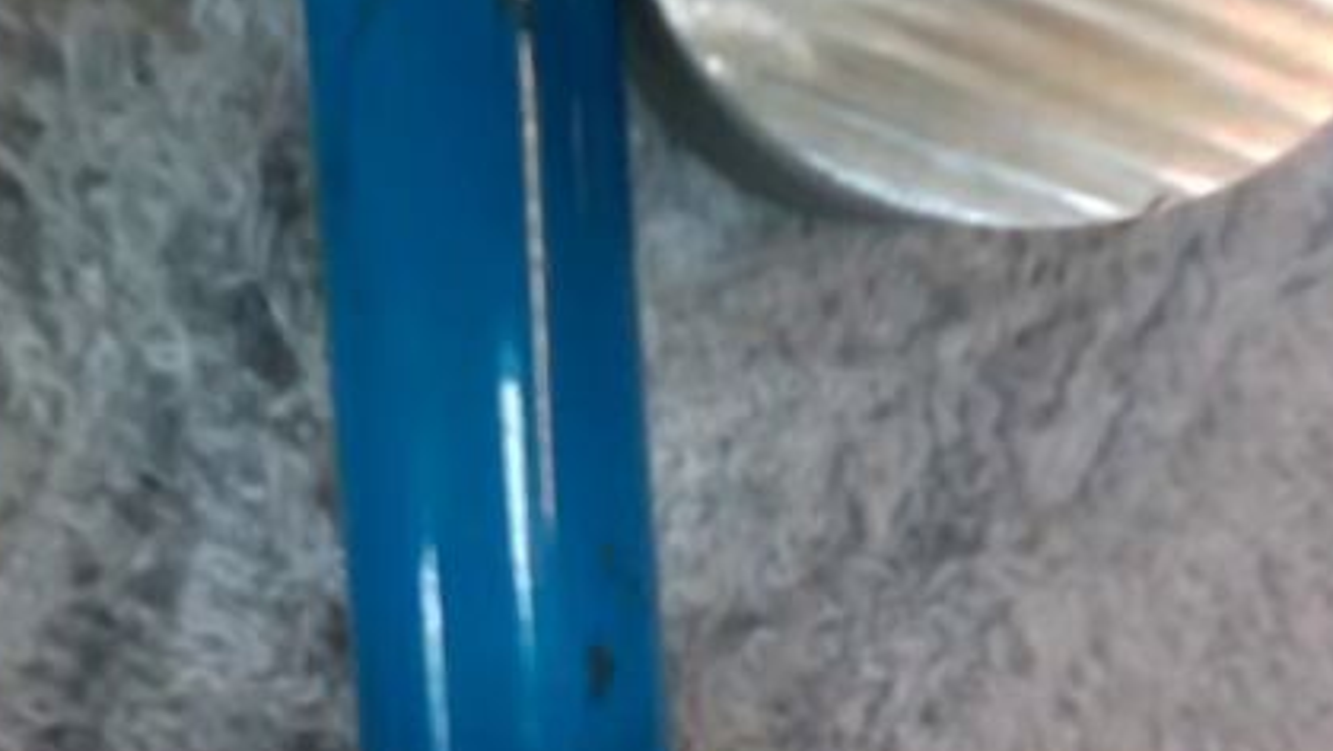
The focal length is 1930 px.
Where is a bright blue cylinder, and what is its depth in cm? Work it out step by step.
Position in the image: (469, 147)
Opposite edges: (346, 506), (647, 485)
Apparent size = √((647 − 346)² + (506 − 485)²) = 302 px
Actual size ≈ 1.5 cm
Depth = focal length × actual size ÷ apparent size = 1930 × 1.5 ÷ 302 = 9.6 cm
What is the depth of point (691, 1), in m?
0.105
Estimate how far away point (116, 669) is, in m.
0.135
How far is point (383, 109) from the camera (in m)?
0.090
